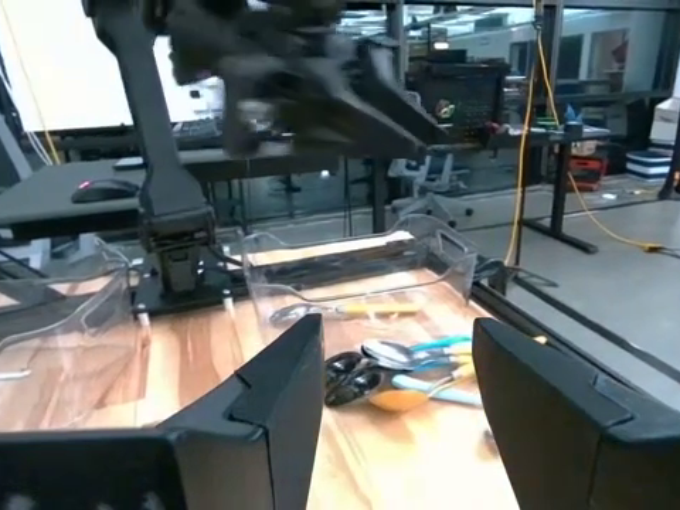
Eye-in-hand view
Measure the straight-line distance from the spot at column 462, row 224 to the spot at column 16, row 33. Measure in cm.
Around 300.8 centimetres

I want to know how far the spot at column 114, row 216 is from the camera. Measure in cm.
Around 93.5 centimetres

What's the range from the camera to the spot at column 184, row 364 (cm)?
Around 50.9 centimetres

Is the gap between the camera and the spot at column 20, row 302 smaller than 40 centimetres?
No

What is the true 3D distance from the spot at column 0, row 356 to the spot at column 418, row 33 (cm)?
Around 374.0 centimetres

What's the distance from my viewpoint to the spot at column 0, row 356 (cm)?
Around 52.7 centimetres

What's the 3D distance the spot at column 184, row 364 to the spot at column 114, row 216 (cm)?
Around 54.7 centimetres

